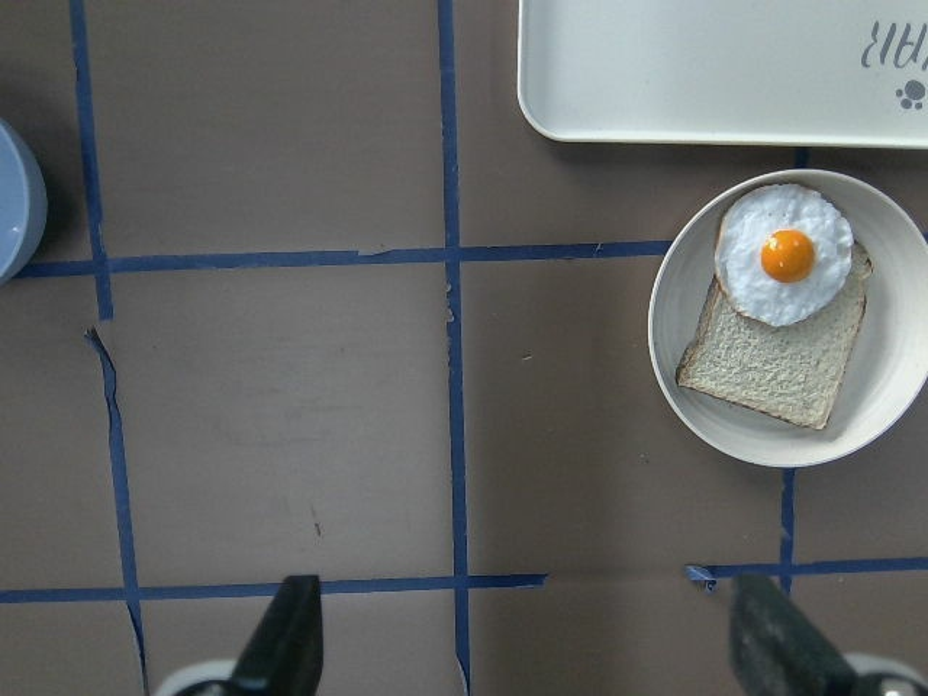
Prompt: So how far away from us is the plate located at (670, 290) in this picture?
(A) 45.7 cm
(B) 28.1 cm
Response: (A)

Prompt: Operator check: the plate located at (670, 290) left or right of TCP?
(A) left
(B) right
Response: (B)

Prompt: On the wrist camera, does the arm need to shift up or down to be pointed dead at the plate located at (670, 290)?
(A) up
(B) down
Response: (A)

